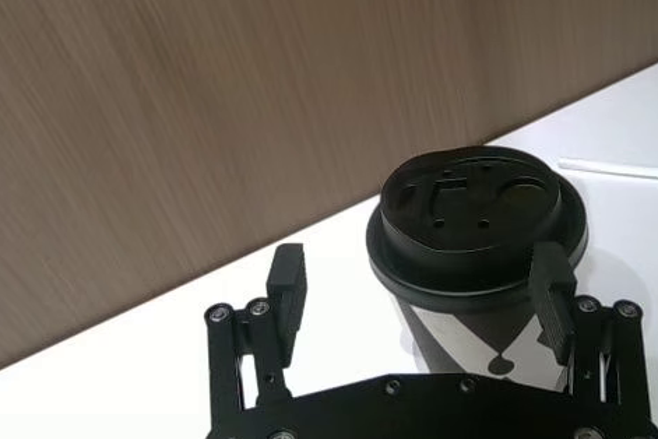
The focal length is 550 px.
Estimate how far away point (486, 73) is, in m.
0.43
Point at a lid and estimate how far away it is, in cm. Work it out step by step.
Position in the image: (457, 222)
Edges: (367, 244), (584, 212)
Apparent size = sqrt((584 - 367)^2 + (244 - 212)^2) = 219 px
True size ≈ 8.0 cm
Depth = focal length * true size / apparent size = 550 * 8.0 / 219 = 20.1 cm
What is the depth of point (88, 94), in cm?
31.0
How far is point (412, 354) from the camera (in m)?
0.30
